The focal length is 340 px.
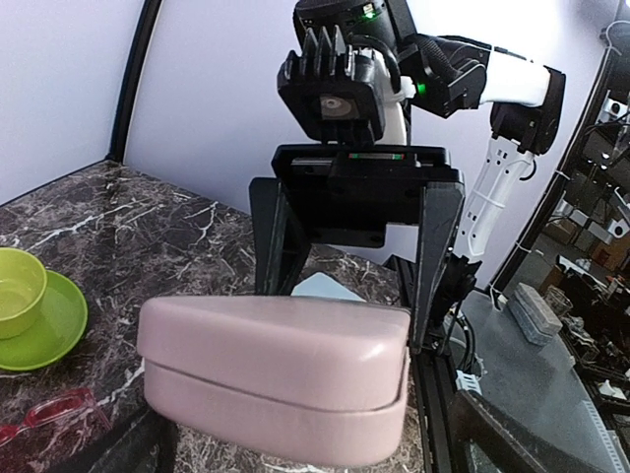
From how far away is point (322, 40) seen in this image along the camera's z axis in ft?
0.346

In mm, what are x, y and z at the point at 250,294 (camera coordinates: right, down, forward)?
(-81, 81, 481)

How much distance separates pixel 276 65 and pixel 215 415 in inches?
27.64

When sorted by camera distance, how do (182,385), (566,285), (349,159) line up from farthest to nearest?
(566,285), (349,159), (182,385)

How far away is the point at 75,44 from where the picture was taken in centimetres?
45.2

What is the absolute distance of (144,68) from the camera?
2.212 feet

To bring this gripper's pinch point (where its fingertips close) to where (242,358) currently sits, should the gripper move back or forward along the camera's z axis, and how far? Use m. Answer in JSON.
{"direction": "back", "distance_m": 0.028}

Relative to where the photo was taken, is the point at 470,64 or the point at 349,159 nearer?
the point at 349,159

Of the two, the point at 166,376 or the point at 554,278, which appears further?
the point at 554,278

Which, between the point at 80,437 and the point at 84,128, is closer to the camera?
the point at 80,437

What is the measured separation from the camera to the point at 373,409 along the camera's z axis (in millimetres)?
56

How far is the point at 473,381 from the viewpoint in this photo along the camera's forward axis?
463 mm

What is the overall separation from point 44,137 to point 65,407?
1.650ft

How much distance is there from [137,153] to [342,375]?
0.861 meters

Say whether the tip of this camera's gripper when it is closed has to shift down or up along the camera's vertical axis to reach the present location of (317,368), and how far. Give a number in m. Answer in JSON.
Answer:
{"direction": "up", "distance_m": 0.030}

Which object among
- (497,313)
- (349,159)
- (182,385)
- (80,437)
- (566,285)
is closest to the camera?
(182,385)

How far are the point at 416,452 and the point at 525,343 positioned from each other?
18.34 inches

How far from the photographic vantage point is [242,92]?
2.215ft

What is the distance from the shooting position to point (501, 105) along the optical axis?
1.307ft

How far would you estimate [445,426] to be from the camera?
36.9cm

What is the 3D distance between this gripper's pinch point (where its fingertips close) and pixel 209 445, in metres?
0.237

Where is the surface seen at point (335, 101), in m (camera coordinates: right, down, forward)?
(0.011, -0.053, 0.123)

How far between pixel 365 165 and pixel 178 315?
133mm

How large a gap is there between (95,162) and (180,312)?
0.801 meters

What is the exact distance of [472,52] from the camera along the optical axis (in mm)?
225

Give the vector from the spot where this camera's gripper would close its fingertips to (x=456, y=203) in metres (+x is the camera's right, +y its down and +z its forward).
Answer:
(0.071, -0.071, 0.061)

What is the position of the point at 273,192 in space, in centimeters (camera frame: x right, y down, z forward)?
(-1.8, -2.4, 18.1)
